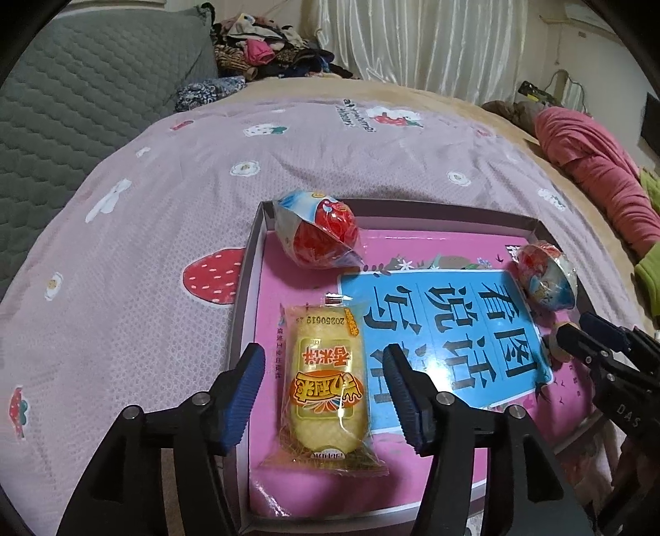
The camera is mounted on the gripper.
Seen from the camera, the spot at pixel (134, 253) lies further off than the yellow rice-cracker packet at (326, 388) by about 80 mm.
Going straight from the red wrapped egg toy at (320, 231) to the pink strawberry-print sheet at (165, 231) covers 166 mm.
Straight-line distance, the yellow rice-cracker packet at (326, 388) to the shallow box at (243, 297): 75 mm.
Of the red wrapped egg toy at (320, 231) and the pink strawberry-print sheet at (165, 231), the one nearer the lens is the red wrapped egg toy.
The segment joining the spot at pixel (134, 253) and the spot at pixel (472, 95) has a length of 2961 mm.
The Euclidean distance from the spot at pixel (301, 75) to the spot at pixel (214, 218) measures 1477 mm.
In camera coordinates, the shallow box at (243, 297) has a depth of 150 mm.
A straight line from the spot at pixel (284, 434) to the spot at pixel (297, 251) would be 113 mm long.
